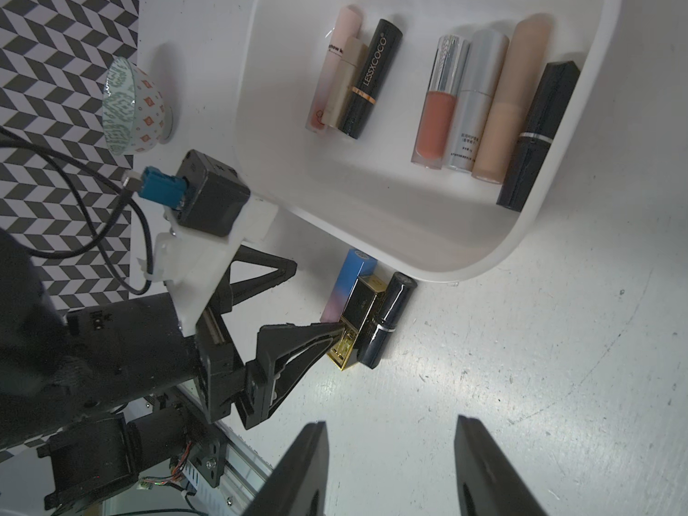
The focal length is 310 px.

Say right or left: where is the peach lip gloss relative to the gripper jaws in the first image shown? right
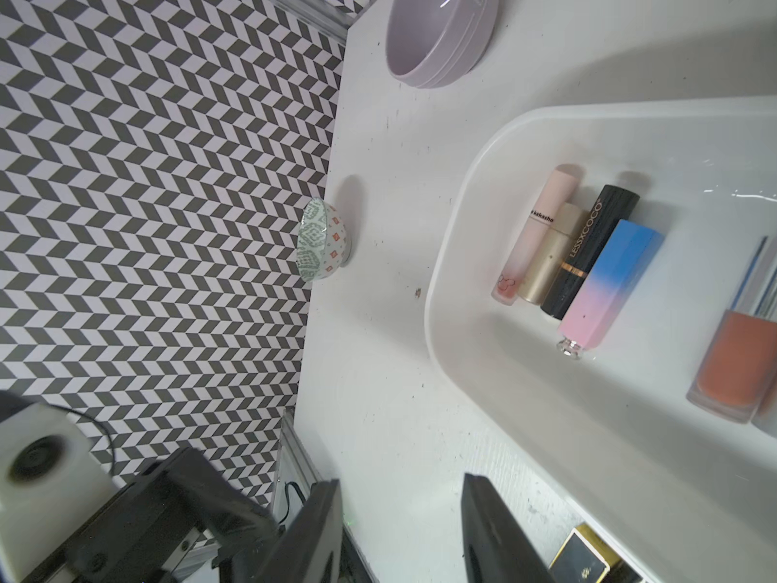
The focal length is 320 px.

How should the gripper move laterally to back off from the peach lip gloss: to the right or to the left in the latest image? left
